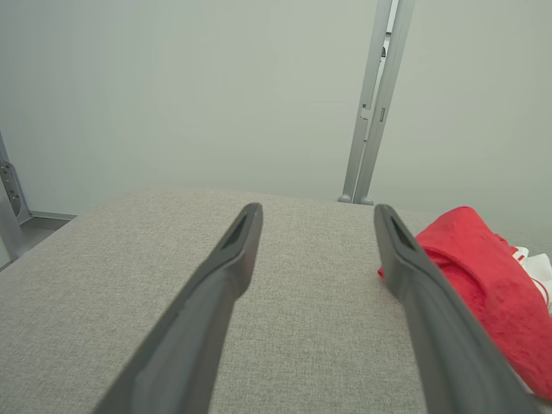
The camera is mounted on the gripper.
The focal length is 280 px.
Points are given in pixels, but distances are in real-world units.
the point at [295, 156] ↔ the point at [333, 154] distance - 105 mm.
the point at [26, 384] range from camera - 218 mm.
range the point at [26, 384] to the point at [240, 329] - 158 mm.
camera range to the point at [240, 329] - 258 mm.
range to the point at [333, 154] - 770 mm.
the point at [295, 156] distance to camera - 786 mm.
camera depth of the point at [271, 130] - 759 mm.
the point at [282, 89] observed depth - 707 mm.
